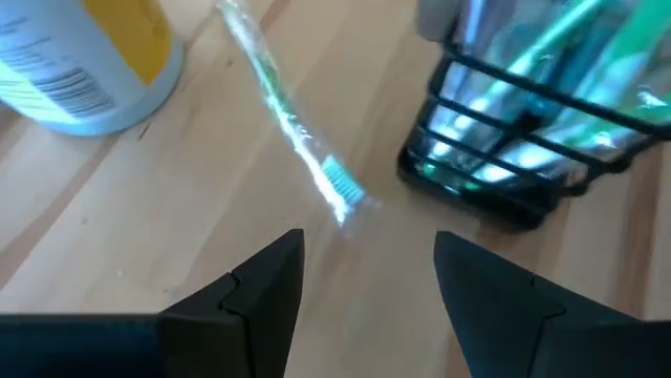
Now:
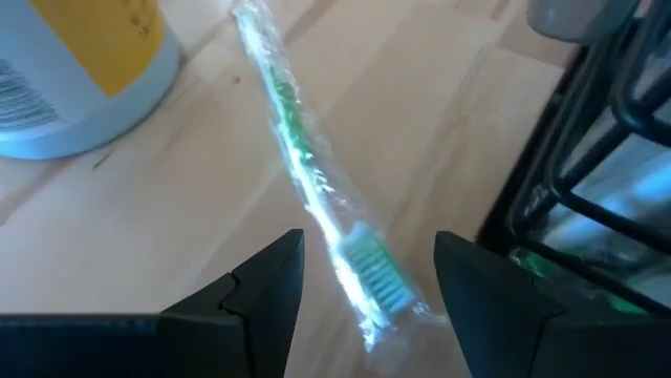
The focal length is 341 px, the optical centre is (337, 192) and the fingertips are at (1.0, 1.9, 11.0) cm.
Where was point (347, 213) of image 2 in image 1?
[321, 149]
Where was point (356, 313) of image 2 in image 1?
[330, 210]
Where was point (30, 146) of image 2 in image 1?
[94, 126]
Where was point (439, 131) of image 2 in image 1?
[378, 91]
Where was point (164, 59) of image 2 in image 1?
[175, 51]
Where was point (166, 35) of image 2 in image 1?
[173, 32]
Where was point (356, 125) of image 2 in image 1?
[321, 93]
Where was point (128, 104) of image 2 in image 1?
[157, 89]
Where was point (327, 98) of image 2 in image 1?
[299, 73]
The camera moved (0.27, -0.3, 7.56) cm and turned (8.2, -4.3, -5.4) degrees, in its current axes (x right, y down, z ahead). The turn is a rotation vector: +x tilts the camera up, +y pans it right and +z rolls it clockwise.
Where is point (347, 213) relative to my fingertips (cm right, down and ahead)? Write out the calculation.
Same point in image 1: (321, 149)
Lens distortion: small, but the point shifts too little to triangulate reliably
Depth by eye ≈ 13.1 cm
Right of the camera = (x - centre x) * depth / focal length = (347 - 337) * 13.1 / 341 = 0.4 cm
Down from the camera = (y - centre y) * depth / focal length = (213 - 192) * 13.1 / 341 = 0.8 cm
Offset = (right, down, depth) - fingertips = (0.4, 0.8, 13.1) - (1.0, 1.9, 11.0) = (-0.6, -1.1, 2.1) cm
Between the fingers? no
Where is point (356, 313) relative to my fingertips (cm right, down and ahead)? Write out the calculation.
Same point in image 1: (330, 210)
Lens distortion: small
With the camera's turn undone = (330, 210) rotated by (-8.2, 4.3, 5.4) degrees = (352, 260)
Disparity in y = 260 - 313 = -53 px
Pixels from centre = 260 - 192 = 68 px
Depth = (focal length * move down - pixels from centre * move ahead) / disparity = (341 * (-0.3) - 68 * 7.56) / (-53) = (-102.3 - 514.08) / (-53) = -616.38 / (-53) = 11.6 cm
Right of the camera = (x - centre x) * depth / focal length = (356 - 337) * 11.6 / 341 = 0.6 cm
Down from the camera = (y - centre y) * depth / focal length = (313 - 192) * 11.6 / 341 = 4.1 cm
Offset = (right, down, depth) - fingertips = (0.6, 4.1, 11.6) - (1.0, 1.9, 11.0) = (-0.4, 2.2, 0.6) cm
Between the fingers? no
